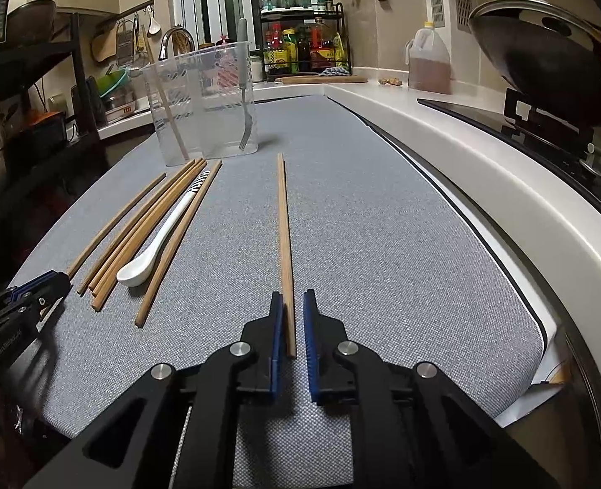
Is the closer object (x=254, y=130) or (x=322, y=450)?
(x=322, y=450)

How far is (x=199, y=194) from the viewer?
0.768 ft

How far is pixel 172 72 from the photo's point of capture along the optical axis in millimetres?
247

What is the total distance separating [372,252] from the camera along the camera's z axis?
0.16 m

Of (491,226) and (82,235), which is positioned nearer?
(491,226)

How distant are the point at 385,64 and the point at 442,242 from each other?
0.88 metres

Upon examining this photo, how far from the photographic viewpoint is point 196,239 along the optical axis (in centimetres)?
18.4

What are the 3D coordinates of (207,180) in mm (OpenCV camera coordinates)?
(-101, -70, 260)

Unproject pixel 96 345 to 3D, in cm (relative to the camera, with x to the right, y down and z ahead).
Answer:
(-12.0, 6.1, 10.7)

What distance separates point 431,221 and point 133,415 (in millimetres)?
210

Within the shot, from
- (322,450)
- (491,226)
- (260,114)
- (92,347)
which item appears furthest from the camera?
(260,114)

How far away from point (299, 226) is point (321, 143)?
19.3 centimetres

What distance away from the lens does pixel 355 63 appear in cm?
92.7

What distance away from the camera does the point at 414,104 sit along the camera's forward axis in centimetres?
35.0

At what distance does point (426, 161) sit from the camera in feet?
0.85

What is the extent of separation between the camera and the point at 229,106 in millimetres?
290

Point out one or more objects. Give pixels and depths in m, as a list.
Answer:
- lone chopstick [284, 231]: 0.183 m
- oil jug [428, 64]: 0.574 m
- spice rack [304, 43]: 0.931 m

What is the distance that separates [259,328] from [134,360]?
0.08 m
